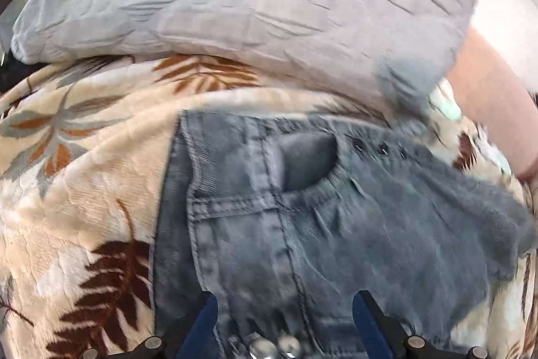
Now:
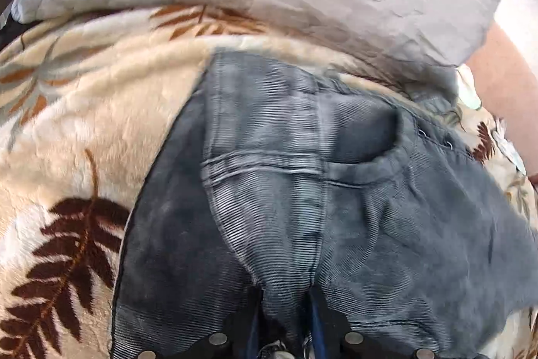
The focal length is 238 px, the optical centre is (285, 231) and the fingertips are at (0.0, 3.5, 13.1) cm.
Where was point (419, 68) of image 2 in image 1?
[393, 99]
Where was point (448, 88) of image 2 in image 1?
[420, 112]
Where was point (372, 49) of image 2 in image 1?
[350, 88]
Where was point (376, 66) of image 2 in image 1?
[358, 101]
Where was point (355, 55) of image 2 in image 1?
[338, 93]
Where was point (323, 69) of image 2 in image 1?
[304, 112]
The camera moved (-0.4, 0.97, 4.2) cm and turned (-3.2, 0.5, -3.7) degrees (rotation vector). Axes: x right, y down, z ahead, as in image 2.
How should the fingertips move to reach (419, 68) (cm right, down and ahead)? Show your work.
In image 1: (393, 99)
Lens distortion: too large to triangulate
Depth by eye: about 15.8 cm
Right of the camera: about 12.7 cm
Down from the camera: about -15.5 cm
From the fingertips = (right, down, depth) - fingertips = (12.7, -15.5, 15.8) - (0.0, 3.5, 13.1) = (12.7, -19.0, 2.7) cm
If I closed now, would that point be between the fingertips? no
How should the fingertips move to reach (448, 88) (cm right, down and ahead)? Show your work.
In image 1: (420, 112)
Lens distortion: too large to triangulate
Depth by eye: about 17.0 cm
Right of the camera: about 17.0 cm
Down from the camera: about -14.9 cm
From the fingertips = (right, down, depth) - fingertips = (17.0, -14.9, 17.0) - (0.0, 3.5, 13.1) = (17.0, -18.4, 3.9) cm
If I closed now, would that point be between the fingertips? no
